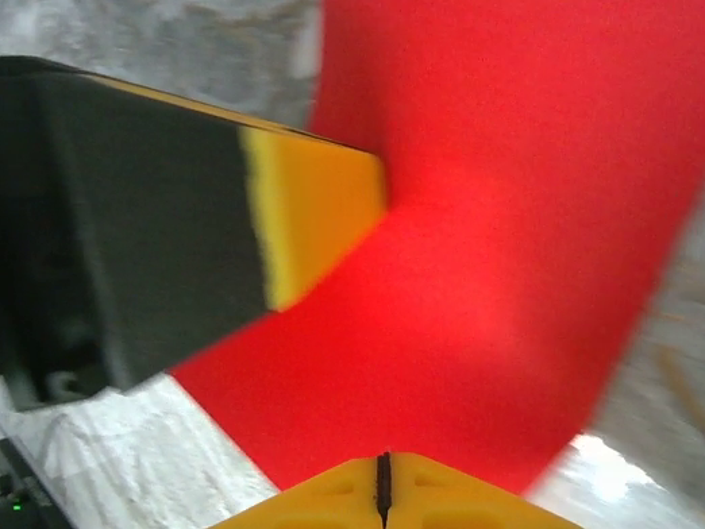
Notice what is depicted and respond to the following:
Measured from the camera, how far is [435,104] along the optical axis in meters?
0.115

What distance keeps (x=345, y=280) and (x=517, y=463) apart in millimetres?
62

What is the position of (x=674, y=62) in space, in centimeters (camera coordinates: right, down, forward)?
(5.1, -3.2, 8.2)

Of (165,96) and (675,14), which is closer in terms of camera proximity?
(675,14)

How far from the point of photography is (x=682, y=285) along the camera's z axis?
8.5cm

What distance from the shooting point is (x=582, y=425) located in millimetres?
100

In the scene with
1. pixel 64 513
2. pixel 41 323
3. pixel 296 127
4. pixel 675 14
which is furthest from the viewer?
pixel 64 513

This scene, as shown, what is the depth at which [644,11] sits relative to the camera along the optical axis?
3.31 inches

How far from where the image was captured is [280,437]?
0.570 feet

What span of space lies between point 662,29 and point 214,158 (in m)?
0.077

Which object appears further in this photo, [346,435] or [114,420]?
[114,420]

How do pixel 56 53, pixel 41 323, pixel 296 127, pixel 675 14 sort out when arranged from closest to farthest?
pixel 675 14 → pixel 41 323 → pixel 296 127 → pixel 56 53

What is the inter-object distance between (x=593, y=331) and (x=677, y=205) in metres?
0.027

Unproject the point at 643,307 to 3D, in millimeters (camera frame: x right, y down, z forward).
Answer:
(51, 7, 89)

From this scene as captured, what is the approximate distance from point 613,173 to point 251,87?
0.354 ft

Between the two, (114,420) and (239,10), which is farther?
(114,420)

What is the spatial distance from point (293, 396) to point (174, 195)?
9.0 centimetres

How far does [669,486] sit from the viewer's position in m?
0.090

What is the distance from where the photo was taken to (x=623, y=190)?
0.090 meters

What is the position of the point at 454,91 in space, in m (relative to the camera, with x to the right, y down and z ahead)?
(0.021, -0.036, 0.111)

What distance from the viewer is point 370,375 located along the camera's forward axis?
14.0cm

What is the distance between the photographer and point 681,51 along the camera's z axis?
8.1 centimetres

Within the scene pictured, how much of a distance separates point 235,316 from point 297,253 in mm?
17
